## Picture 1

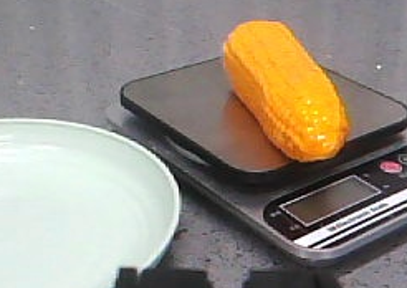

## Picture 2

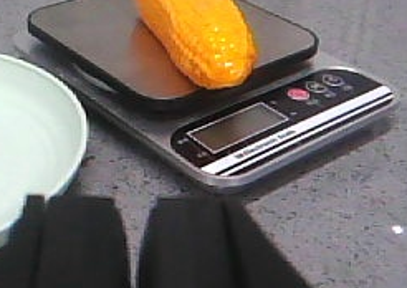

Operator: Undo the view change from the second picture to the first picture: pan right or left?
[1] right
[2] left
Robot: [1] right
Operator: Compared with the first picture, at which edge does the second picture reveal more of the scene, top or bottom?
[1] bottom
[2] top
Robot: [1] bottom
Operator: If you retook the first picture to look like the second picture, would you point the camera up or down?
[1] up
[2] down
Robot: [2] down
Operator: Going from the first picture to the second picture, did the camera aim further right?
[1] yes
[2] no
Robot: [1] yes
